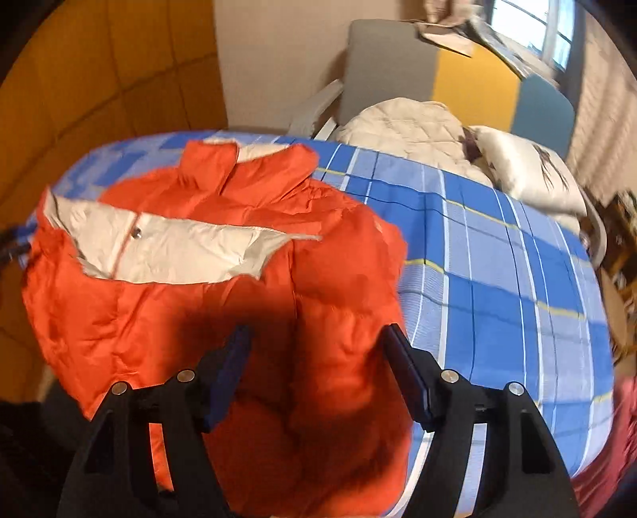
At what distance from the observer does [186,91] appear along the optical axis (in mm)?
1039

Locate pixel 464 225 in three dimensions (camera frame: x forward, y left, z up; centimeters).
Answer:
(34.9, -23.7, 6.9)

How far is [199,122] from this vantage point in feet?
4.192

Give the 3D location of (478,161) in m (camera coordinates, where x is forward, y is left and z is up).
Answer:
(0.715, -0.593, 0.393)

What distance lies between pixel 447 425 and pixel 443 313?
237 mm

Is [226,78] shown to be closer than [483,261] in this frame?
No

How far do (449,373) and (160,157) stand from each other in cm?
65.7

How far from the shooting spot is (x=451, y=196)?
0.389 metres

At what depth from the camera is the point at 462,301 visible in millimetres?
271

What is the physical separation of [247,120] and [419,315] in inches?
70.28

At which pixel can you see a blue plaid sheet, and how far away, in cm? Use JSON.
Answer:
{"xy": [497, 279], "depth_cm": 29.2}

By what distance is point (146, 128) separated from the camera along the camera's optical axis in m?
0.907

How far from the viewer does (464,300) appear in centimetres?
27.3

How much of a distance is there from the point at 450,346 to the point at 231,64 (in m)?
1.835

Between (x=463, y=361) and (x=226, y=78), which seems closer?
(x=463, y=361)

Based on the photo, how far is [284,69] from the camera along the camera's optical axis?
3.681ft

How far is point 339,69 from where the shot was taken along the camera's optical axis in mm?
1042

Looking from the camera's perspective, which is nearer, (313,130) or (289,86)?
(313,130)
